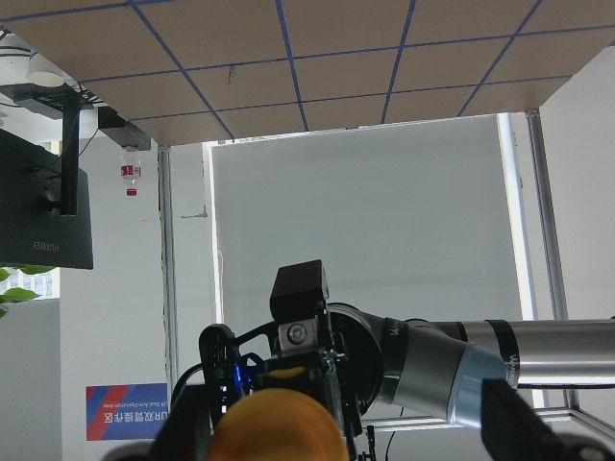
**Question:** Length of the straight line joining the spot near (280, 423) and the surface at (170, 101) in metres?
**Answer:** Approx. 1.10m.

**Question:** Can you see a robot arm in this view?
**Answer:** Yes, there is one.

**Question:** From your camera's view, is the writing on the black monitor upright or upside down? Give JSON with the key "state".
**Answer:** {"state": "upside down"}

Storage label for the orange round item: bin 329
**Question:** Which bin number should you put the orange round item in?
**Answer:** The orange round item should go in bin 329.

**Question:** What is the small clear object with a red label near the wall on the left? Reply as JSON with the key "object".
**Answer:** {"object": "bottle"}

